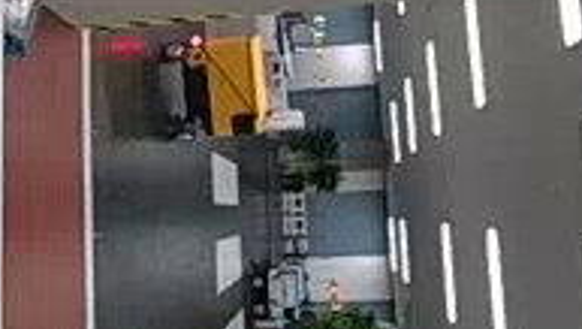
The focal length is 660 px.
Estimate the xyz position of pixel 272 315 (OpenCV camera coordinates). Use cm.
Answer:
(-28.2, 210.2, 932.2)

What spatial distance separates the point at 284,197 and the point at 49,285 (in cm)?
798.3

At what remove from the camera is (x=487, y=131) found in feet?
20.83

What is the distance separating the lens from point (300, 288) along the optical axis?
386.49 inches

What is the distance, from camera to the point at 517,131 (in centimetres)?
543.0

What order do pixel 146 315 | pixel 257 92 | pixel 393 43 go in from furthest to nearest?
pixel 393 43
pixel 257 92
pixel 146 315

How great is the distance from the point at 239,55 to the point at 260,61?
16.2 cm

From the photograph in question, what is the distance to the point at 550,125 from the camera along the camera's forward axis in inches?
184.41

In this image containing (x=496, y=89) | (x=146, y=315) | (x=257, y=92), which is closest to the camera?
(x=146, y=315)

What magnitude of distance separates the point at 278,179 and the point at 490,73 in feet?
16.68

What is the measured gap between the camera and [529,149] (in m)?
5.17

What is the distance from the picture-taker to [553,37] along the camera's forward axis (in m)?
4.47

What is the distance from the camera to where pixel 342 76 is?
10.74m

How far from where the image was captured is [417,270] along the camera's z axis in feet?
31.31

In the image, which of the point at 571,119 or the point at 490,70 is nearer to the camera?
the point at 571,119

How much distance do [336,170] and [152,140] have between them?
6398 mm

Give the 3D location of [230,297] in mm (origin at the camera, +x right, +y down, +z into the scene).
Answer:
(-692, 1474, 7367)

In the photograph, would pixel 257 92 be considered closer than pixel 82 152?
No

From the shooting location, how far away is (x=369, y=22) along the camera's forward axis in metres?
10.65

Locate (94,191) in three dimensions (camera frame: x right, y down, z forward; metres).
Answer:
(-1.004, 0.139, 3.268)

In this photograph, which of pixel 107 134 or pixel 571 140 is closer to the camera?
pixel 107 134

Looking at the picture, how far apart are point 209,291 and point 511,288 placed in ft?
8.72

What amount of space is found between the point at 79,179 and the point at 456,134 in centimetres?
539.8
